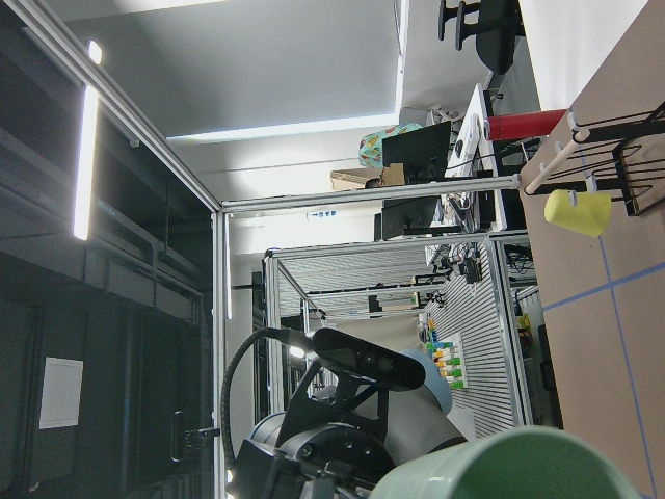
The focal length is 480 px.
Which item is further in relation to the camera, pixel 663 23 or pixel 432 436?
pixel 663 23

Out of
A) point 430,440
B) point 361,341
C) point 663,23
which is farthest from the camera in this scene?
point 663,23

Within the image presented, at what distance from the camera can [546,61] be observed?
4.655 feet

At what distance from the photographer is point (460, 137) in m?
2.647

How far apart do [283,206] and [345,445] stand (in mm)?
1236

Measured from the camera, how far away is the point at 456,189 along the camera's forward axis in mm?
1446

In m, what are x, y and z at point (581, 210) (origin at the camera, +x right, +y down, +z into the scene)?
(0.407, -0.061, 0.783)

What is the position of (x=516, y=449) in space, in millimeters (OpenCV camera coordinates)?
(74, 81, 191)

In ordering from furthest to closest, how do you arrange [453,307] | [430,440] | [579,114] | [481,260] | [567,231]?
[453,307] > [481,260] > [567,231] > [579,114] > [430,440]

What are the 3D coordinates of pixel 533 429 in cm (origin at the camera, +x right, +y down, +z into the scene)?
(7.5, 6.8, 17.8)

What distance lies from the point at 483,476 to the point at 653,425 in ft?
2.792

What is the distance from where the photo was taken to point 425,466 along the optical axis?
184mm

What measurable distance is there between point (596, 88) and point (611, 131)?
359 mm

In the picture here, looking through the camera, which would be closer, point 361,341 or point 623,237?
point 361,341

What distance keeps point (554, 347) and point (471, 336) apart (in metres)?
1.190

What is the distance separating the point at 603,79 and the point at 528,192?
0.919 feet

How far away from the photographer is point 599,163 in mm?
878

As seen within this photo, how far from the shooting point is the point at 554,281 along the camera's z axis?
48.90 inches

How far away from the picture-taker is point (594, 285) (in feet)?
3.359

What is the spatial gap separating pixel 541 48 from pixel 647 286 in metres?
0.903

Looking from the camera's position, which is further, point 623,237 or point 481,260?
point 481,260

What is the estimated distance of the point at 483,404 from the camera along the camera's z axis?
233.7 centimetres

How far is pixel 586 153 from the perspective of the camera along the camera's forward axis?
1.002 metres
